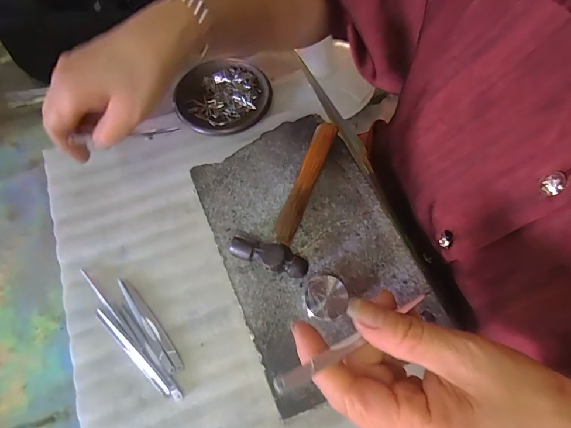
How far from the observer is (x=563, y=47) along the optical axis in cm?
18.5

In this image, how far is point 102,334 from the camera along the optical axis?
0.332 meters

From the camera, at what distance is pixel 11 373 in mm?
326

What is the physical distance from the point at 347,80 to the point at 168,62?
885mm

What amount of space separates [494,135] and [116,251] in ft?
1.138

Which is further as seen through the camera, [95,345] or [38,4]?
[38,4]

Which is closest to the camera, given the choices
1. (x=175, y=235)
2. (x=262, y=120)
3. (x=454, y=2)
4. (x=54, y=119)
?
(x=454, y=2)

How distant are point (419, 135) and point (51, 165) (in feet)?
1.268

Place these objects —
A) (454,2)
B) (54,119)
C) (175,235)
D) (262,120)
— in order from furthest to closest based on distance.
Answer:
(262,120) → (175,235) → (54,119) → (454,2)

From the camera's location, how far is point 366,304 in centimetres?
18.0

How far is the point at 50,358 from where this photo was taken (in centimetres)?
32.9

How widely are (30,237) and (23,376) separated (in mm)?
136

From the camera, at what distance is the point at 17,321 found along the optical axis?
34.6 centimetres

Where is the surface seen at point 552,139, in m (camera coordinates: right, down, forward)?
(0.152, -0.043, 0.203)

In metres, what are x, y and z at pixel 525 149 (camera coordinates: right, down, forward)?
(0.146, -0.039, 0.217)

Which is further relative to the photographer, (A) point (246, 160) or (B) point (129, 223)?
(B) point (129, 223)

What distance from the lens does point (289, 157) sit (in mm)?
347

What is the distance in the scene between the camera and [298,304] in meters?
0.289

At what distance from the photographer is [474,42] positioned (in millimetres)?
227

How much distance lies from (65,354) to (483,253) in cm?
36.1

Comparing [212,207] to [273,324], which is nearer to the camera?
[273,324]

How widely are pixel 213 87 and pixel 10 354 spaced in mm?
348

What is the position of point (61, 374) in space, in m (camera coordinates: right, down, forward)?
(-0.200, 0.143, 0.324)
